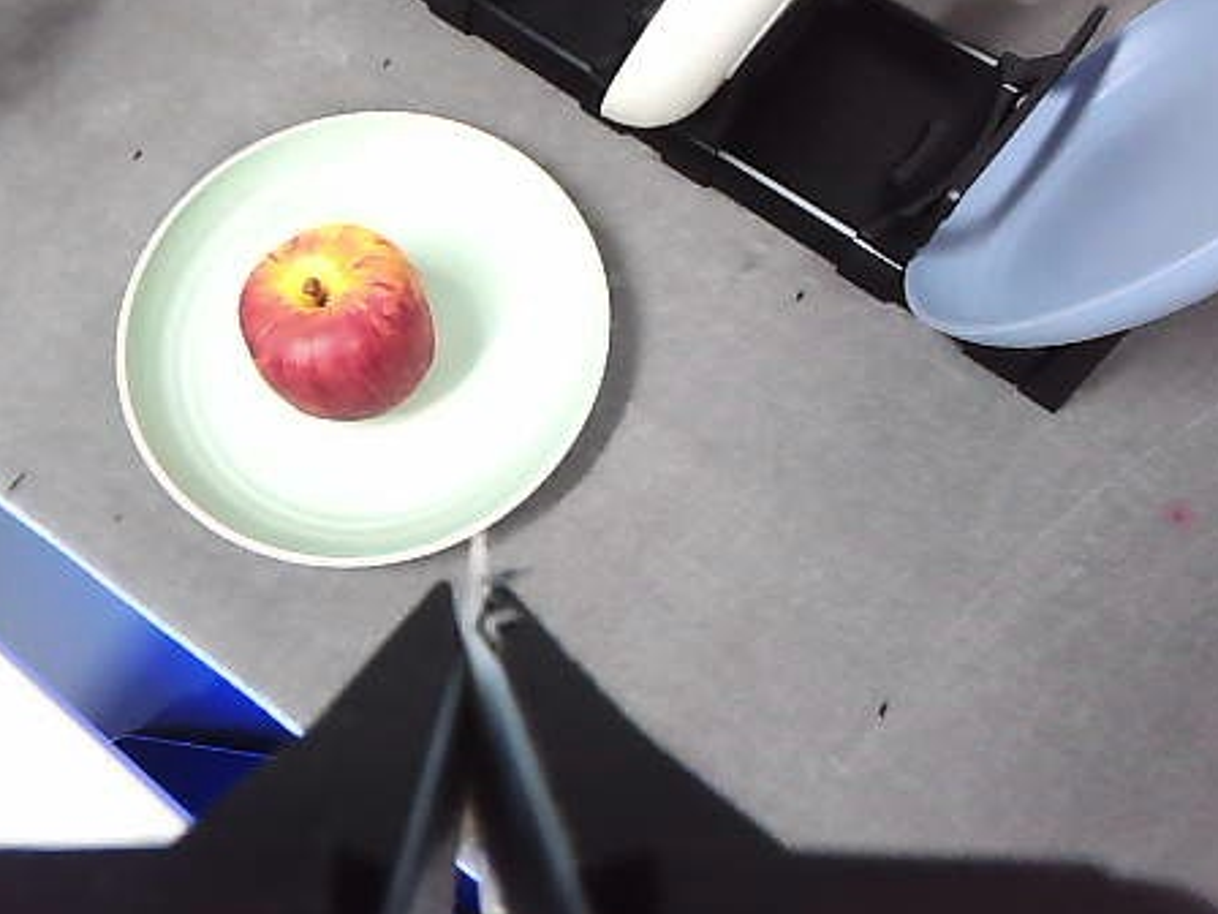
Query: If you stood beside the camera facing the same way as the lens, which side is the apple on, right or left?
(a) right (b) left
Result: b
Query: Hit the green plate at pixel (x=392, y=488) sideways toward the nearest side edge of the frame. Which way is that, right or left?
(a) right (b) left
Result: b
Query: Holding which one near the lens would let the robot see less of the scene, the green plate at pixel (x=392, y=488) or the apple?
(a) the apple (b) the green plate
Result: b
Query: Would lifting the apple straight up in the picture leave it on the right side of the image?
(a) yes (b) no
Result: b
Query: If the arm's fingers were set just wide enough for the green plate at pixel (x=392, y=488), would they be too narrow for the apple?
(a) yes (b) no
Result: b
